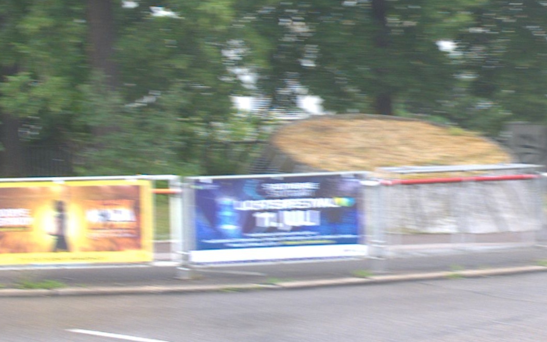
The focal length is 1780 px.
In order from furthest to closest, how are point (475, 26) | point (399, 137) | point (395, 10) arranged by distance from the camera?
point (395, 10) → point (475, 26) → point (399, 137)

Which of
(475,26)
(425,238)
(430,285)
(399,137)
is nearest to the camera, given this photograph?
(430,285)

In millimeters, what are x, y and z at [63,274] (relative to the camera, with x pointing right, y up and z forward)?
(-2125, -1041, 18155)

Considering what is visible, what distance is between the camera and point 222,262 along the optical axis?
1842 cm

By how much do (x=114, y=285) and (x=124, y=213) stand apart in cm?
86

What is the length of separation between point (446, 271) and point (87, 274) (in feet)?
12.2

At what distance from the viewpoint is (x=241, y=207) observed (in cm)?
1847

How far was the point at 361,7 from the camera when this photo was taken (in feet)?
100

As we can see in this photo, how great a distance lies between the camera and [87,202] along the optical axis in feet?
60.3

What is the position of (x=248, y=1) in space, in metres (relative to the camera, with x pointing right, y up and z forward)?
(-0.39, 2.59, 27.36)

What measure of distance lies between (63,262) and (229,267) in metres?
1.69

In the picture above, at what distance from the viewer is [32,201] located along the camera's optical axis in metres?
18.3

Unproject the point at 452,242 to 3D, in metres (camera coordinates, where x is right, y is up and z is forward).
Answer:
(2.16, -0.86, 21.49)

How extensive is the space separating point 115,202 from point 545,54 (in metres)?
14.7

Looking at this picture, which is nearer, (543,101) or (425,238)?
(425,238)

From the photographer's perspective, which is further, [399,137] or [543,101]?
[543,101]

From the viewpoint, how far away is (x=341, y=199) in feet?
61.1

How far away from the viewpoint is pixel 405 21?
3135 cm

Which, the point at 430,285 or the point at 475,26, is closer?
the point at 430,285

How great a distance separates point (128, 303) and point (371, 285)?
295cm

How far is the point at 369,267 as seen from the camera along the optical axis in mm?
18441

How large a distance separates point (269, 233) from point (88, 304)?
296cm

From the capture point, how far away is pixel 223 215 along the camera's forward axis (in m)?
18.3
